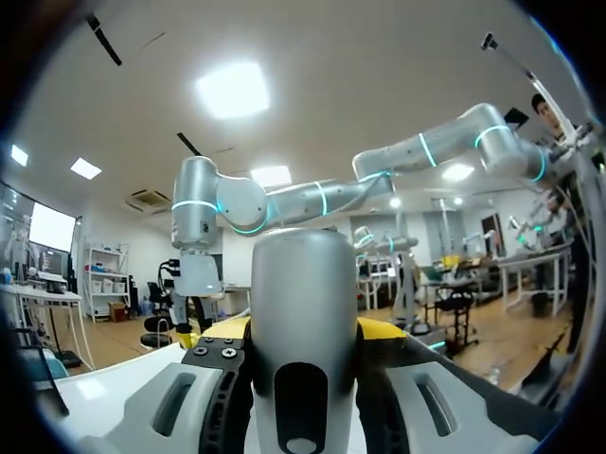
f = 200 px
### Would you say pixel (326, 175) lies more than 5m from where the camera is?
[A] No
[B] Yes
[A] No

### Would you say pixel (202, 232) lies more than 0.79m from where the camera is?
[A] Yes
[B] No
[B] No

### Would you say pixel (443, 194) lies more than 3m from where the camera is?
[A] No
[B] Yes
[B] Yes

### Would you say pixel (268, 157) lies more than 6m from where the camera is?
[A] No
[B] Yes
[A] No

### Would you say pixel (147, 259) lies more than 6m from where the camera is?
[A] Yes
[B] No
[B] No

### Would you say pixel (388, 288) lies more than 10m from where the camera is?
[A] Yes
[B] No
[B] No

